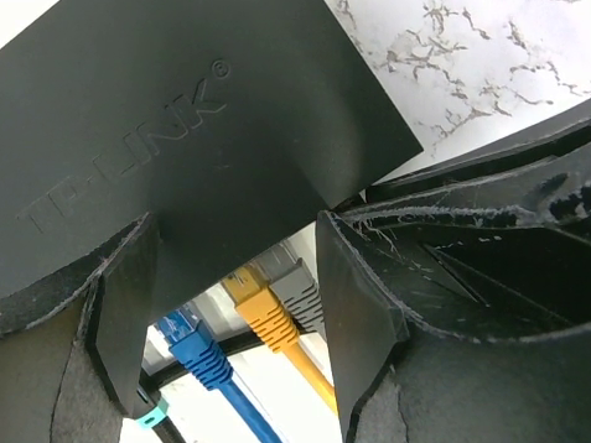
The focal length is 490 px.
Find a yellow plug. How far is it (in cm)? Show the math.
Position in the image: (245, 285)
Edges: (272, 350), (299, 332)
Apparent size = sqrt((299 - 272)^2 + (350 - 332)^2) = 32 px
Real size: about 1.1 cm
Distance = focal length * real size / apparent size = 490 * 1.1 / 32 = 16.8 cm
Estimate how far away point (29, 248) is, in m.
0.160
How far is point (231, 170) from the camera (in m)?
0.147
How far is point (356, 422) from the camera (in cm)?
9.6
